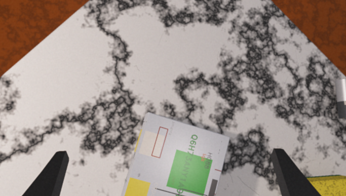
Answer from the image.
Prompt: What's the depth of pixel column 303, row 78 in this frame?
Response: Approximately 39.5 cm

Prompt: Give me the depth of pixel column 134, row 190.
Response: Approximately 30.5 cm

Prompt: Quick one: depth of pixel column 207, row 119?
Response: Approximately 36.5 cm

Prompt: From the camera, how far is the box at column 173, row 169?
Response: Approximately 31.4 cm

